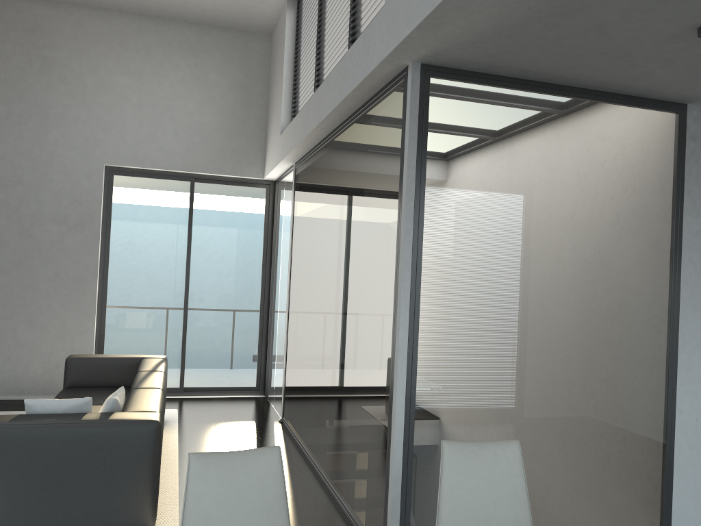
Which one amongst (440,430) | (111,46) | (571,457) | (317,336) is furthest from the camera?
(111,46)

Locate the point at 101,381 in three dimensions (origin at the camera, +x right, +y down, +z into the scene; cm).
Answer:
(-237, 113, 577)

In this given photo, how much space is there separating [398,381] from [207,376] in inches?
189

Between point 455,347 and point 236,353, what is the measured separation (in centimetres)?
477

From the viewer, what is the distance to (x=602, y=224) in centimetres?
353

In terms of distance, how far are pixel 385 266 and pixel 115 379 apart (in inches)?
140

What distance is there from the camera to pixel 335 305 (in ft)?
14.7

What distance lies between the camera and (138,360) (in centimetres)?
587

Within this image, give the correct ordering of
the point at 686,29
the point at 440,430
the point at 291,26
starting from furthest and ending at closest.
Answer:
the point at 291,26 > the point at 440,430 > the point at 686,29

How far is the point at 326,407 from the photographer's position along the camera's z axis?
4591 mm

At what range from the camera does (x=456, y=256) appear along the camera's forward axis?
10.7 ft

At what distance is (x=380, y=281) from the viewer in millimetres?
3529

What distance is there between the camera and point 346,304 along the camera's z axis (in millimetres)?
4205

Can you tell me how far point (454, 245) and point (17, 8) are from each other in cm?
618

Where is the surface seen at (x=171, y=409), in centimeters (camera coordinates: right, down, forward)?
(-195, 159, 661)

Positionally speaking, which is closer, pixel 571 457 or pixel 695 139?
pixel 571 457

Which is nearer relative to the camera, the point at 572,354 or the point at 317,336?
the point at 572,354

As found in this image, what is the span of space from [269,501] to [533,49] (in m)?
2.36

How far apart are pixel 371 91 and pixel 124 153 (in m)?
4.34

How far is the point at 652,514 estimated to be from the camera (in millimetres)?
3618

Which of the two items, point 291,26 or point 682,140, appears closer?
point 682,140

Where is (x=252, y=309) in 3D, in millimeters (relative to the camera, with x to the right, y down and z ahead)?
(-1224, 580, 7615)

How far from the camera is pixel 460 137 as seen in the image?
3.28 m
